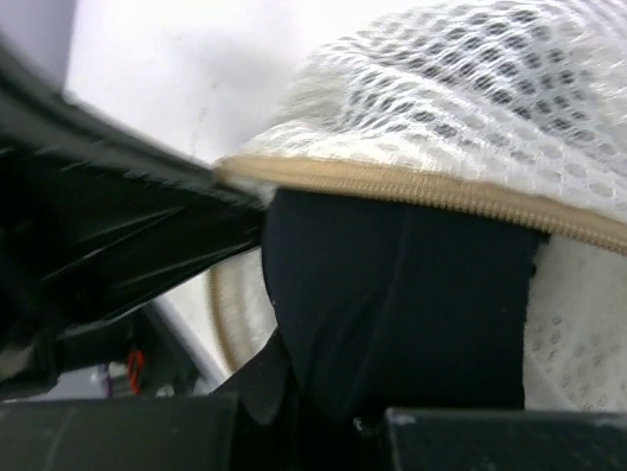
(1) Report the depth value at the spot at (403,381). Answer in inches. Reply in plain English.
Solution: The range from the camera to the spot at (403,381) is 2.9 in.
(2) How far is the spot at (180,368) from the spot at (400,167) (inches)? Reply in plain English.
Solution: Between the spot at (180,368) and the spot at (400,167), the distance is 12.0 in.
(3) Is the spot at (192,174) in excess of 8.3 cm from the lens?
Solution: Yep.
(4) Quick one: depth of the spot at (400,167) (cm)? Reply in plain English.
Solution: The range from the camera to the spot at (400,167) is 8.8 cm.
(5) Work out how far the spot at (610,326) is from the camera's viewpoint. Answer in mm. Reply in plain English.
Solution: Seen from the camera, the spot at (610,326) lies at a depth of 140 mm.
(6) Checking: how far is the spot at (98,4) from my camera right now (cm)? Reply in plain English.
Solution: Looking through the camera, the spot at (98,4) is about 43.7 cm away.
